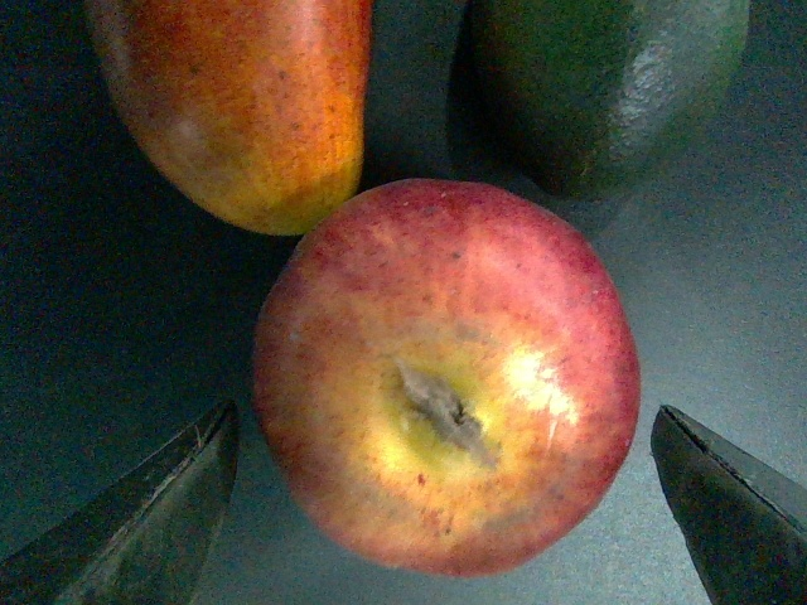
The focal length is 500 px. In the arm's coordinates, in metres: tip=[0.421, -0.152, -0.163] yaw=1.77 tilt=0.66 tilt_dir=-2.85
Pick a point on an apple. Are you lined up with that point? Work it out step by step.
Apple: pixel (449, 378)
Going straight down, the gripper lands at: (443, 421)
Gap right in the image ≈ 0.001 m
Gap up in the image ≈ 0.008 m
Image right, in the arm's axes = (cos(yaw), sin(yaw)) = (cos(1.77), sin(1.77)) = (-0.198, 0.980)
Image up, in the arm's axes = (-sin(yaw), cos(yaw)) = (-0.980, -0.198)
Move = gap right × image right + gap up × image up = 0.001 × (-0.198, 0.980) + 0.008 × (-0.980, -0.198) = (-0.008, -0.001) m
New position = tip + move = (0.421, -0.152) + (-0.008, -0.001) = (0.413, -0.153) m
Distance to move = √((-0.008)² + (-0.001)²) = 0.008 m
Lined up (within 0.02 m)? 0.008 < 0.02, so yes
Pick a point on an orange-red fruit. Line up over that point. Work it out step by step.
Orange-red fruit: pixel (246, 107)
Going straight down, the gripper lands at: (443, 421)
Gap right in the image ≈ -0.039 m
Gap up in the image ≈ 0.060 m
Image right, in the arm's axes = (cos(yaw), sin(yaw)) = (cos(1.77), sin(1.77)) = (-0.198, 0.980)
Image up, in the arm's axes = (-sin(yaw), cos(yaw)) = (-0.980, -0.198)
Move = gap right × image right + gap up × image up = -0.039 × (-0.198, 0.980) + 0.060 × (-0.980, -0.198) = (-0.051, -0.050) m
New position = tip + move = (0.421, -0.152) + (-0.051, -0.050) = (0.370, -0.202) m
Distance to move = √((-0.051)² + (-0.050)²) = 0.071 m
Lined up before moving (within 0.02 m)? 0.071 ≥ 0.02, so no
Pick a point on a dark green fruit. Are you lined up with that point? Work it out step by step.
Dark green fruit: pixel (605, 82)
Going straight down, the gripper lands at: (443, 421)
Gap right in the image ≈ 0.032 m
Gap up in the image ≈ 0.067 m
Image right, in the arm's axes = (cos(yaw), sin(yaw)) = (cos(1.77), sin(1.77)) = (-0.198, 0.980)
Image up, in the arm's axes = (-sin(yaw), cos(yaw)) = (-0.980, -0.198)
Move = gap right × image right + gap up × image up = 0.032 × (-0.198, 0.980) + 0.067 × (-0.980, -0.198) = (-0.072, 0.018) m
New position = tip + move = (0.421, -0.152) + (-0.072, 0.018) = (0.349, -0.134) m
Distance to move = √((-0.072)² + 0.018²) = 0.074 m
Lined up (within 0.02 m)? 0.074 ≥ 0.02, so no
